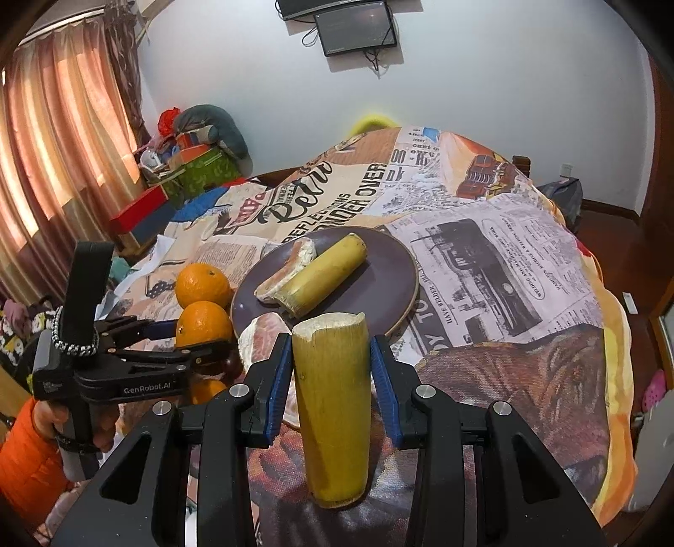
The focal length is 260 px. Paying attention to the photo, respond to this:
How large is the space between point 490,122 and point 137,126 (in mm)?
2447

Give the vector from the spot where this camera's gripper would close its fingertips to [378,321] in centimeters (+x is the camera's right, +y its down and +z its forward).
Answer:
(3.9, -0.1, 8.3)

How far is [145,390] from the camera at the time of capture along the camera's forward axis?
4.82 inches

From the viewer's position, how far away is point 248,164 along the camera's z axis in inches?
66.59

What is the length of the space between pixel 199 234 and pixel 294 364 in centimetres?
45.6

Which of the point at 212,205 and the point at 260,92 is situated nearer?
the point at 212,205

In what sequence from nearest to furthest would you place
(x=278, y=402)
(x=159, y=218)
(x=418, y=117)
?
(x=278, y=402)
(x=159, y=218)
(x=418, y=117)

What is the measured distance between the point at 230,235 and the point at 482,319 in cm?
36.6

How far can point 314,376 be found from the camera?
0.341ft

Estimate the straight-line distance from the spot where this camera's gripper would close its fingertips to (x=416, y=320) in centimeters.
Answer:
11.2

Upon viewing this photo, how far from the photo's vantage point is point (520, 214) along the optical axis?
0.966 ft

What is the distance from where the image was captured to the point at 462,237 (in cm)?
28.0

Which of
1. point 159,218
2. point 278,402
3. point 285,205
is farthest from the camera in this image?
point 159,218

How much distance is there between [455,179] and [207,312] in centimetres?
46.8

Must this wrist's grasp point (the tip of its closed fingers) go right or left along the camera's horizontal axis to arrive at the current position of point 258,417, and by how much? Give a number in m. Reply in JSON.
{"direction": "left", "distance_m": 0.022}

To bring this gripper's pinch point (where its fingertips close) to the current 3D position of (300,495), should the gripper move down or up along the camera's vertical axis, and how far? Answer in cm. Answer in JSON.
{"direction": "down", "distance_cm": 10.1}

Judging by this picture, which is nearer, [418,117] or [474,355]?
[474,355]

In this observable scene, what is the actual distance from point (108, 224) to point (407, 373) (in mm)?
1977

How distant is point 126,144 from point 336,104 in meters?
1.482

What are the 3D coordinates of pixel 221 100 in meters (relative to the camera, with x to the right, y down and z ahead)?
(-0.739, -1.227, 1.362)

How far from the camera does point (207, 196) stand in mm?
1057

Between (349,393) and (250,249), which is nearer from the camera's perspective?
(349,393)

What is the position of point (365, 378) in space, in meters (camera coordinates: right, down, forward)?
(0.016, 0.044, 0.111)

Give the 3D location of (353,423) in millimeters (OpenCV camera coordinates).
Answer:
(11, 65, 105)

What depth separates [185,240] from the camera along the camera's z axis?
0.479m

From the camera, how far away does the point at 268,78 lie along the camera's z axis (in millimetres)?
1214

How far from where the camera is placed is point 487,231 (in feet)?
0.926
